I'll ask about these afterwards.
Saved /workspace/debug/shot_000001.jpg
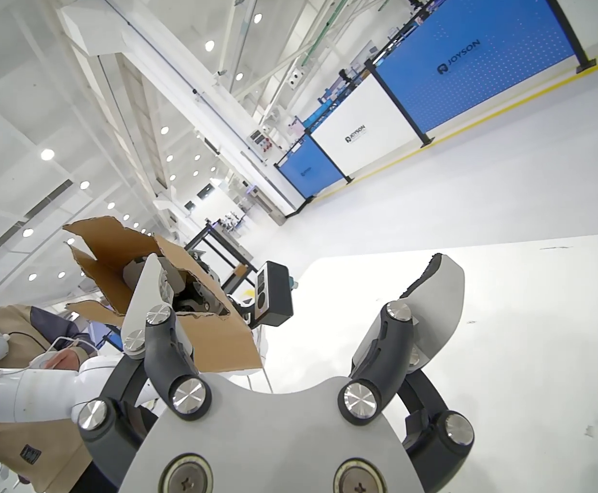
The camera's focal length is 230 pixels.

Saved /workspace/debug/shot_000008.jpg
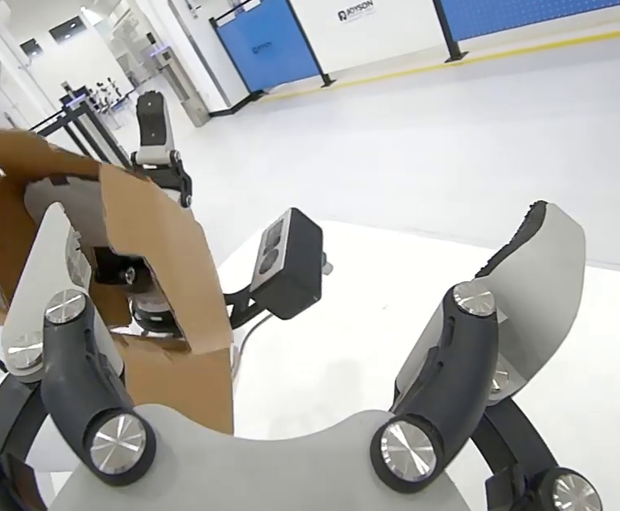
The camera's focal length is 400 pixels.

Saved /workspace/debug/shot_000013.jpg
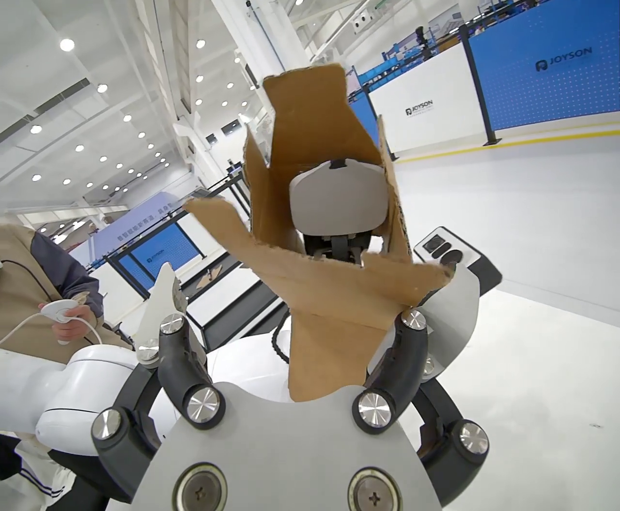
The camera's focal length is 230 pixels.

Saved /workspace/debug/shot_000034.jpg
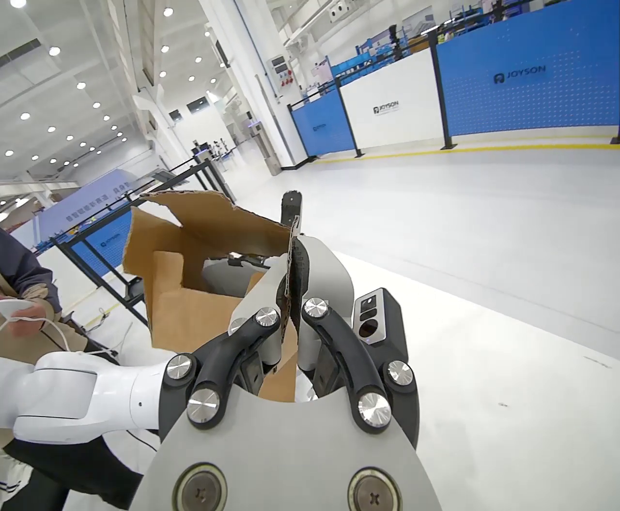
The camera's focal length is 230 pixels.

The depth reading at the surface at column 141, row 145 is 5.81 m.
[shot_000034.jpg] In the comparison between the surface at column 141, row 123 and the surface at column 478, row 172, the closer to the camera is the surface at column 478, row 172.
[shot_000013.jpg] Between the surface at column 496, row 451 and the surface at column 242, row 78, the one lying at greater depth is the surface at column 242, row 78.
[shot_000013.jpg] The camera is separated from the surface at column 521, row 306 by 0.37 m.
